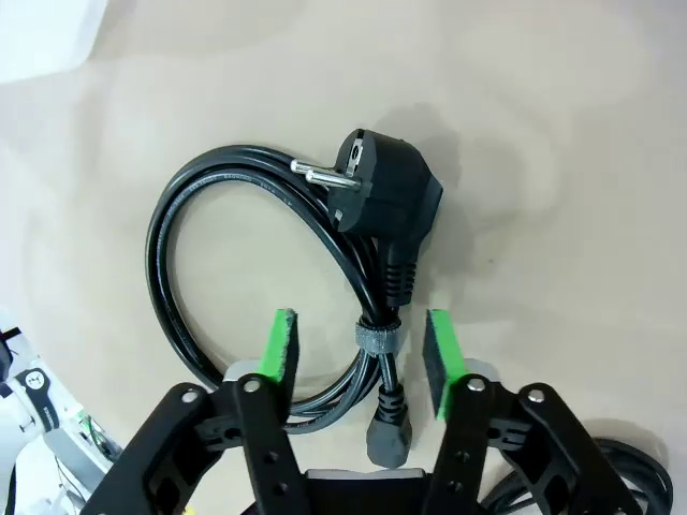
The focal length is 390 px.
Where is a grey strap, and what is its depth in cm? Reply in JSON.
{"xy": [376, 339], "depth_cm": 15.5}
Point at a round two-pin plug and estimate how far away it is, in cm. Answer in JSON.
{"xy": [389, 193], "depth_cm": 12.5}
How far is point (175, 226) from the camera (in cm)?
20.8
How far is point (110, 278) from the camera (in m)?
0.25
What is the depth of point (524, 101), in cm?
12.4
